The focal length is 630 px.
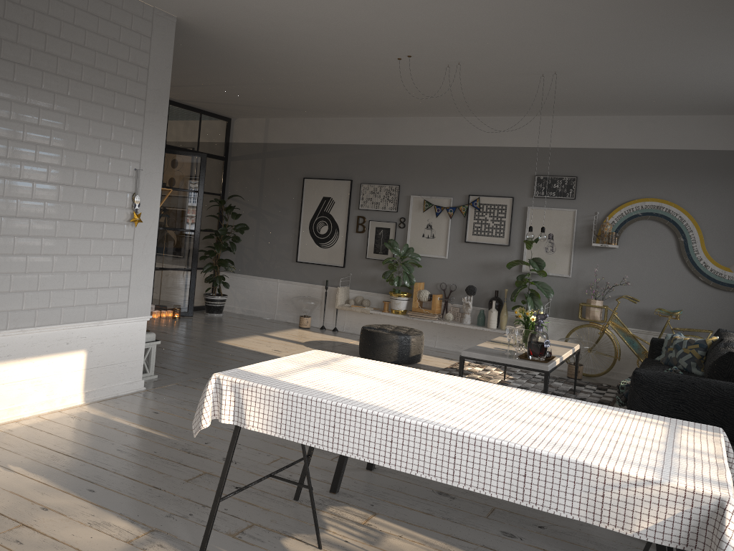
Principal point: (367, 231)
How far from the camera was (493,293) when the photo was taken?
7.90 meters

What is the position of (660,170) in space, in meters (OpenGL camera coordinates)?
(3.27, 0.69, -7.07)

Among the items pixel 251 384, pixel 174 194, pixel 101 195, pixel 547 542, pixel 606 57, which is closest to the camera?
pixel 251 384

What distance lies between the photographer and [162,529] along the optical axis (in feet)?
9.39

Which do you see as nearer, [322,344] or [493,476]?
[493,476]

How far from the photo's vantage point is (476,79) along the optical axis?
6238mm

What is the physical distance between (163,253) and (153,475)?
569 centimetres

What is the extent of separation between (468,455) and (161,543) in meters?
1.52

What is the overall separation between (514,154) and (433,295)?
6.65ft

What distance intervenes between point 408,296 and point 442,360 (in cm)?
109

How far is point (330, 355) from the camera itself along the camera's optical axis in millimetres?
3199

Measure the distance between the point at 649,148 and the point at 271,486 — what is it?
5.71m

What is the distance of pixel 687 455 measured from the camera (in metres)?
2.07

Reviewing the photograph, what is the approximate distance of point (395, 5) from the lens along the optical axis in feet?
14.4

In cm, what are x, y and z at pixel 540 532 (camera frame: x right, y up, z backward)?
(86, -150, -317)

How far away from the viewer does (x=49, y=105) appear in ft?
13.7

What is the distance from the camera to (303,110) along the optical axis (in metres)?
8.68

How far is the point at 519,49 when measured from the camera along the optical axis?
5134mm

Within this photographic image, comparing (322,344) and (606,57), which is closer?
(606,57)

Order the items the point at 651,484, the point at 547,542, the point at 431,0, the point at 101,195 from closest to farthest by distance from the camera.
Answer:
the point at 651,484
the point at 547,542
the point at 431,0
the point at 101,195

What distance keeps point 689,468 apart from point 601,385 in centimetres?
502

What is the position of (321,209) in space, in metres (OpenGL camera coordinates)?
(-0.65, 0.33, -9.09)

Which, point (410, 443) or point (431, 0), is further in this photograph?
point (431, 0)
